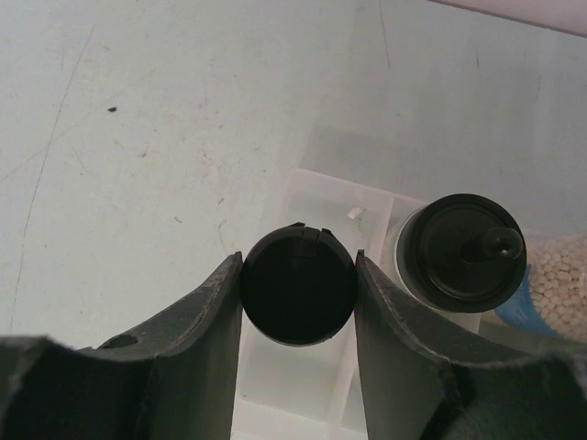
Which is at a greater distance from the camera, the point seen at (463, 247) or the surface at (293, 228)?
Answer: the point seen at (463, 247)
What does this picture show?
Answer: It shows a gripper with a round black object between its fingers over a whitish divided tray on a pale surface, with a few other items at the right.
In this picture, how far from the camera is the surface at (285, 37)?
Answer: 13.5 inches
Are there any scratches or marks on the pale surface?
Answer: Yes, it has thin scratches and small dark specks.
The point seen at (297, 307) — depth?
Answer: 5.2 inches
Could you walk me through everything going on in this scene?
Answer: A dark gripper reaches in from the bottom of the view with a round black object between its fingers, above a pale, scuffed surface. Beneath it is a whitish divided tray, and to the right are a round item with a black knobbed top and something blue-edged filled with small pale pieces.
